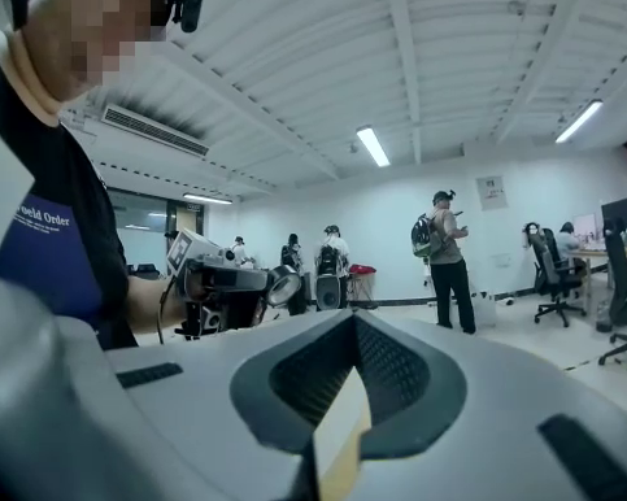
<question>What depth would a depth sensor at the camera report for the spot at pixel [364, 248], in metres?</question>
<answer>3.8</answer>
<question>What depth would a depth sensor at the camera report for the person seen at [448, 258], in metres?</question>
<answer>1.8</answer>
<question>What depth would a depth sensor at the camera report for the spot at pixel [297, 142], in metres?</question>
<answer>2.7</answer>
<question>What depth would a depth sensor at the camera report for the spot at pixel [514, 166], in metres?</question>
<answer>2.1</answer>
